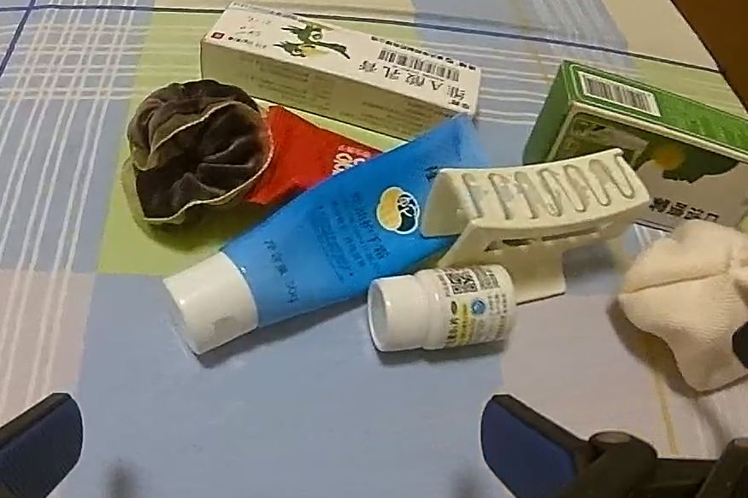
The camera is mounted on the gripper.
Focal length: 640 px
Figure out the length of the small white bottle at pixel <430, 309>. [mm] 50 millimeters
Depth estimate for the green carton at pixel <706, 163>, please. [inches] 9 inches
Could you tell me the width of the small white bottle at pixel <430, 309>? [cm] 3 centimeters
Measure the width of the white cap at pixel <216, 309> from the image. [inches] 1 inch
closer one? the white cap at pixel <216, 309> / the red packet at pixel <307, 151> The white cap
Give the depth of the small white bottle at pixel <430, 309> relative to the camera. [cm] 20 centimeters
